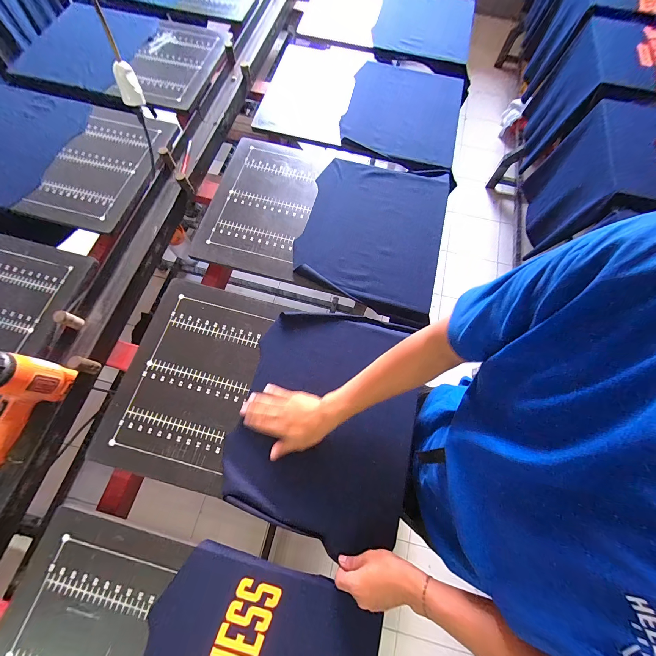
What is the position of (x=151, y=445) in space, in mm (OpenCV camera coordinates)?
(-345, 230, 548)

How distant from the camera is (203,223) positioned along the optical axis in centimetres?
71.5

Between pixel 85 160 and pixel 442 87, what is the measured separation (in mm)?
1104

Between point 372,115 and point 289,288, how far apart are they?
2.286 ft

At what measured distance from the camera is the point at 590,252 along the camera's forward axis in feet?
0.764

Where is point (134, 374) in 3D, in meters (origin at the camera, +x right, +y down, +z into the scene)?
(-0.404, 0.097, 0.586)

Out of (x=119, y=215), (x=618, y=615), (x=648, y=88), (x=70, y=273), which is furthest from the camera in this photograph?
(x=648, y=88)

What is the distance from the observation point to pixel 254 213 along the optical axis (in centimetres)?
73.8

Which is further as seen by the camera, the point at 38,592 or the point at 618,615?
the point at 38,592

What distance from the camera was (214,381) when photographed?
588 millimetres

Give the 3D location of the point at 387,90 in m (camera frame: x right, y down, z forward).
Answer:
(0.183, -0.729, 0.860)

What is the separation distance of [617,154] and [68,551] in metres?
1.837

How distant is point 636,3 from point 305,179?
166.0 centimetres

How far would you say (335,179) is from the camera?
77.3 cm

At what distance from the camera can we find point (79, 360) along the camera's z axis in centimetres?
54.2

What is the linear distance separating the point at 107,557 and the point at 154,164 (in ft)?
2.851

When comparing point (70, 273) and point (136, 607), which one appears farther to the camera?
point (70, 273)

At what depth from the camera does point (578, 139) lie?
1.053 metres

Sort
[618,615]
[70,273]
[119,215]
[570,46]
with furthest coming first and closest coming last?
[570,46] > [119,215] > [70,273] > [618,615]

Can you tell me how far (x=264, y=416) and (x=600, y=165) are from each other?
1.419 meters

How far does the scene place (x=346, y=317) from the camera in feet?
2.099

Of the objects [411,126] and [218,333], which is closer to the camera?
[218,333]

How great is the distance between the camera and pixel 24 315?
2.063ft
